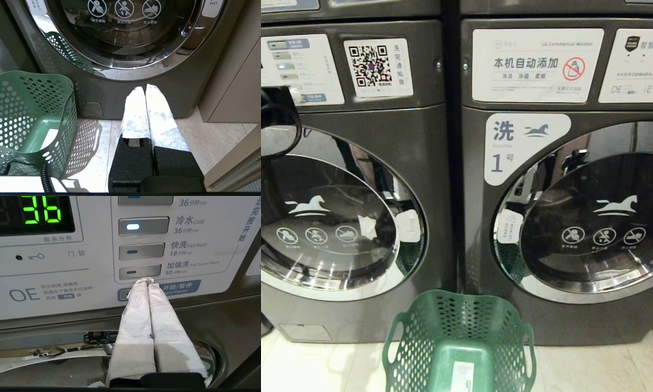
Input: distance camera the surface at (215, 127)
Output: Approximately 87.9 cm.
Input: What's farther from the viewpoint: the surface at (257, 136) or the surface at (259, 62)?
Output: the surface at (259, 62)
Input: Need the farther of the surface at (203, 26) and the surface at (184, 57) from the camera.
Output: Looks like the surface at (184, 57).
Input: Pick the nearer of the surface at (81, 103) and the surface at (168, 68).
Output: the surface at (168, 68)
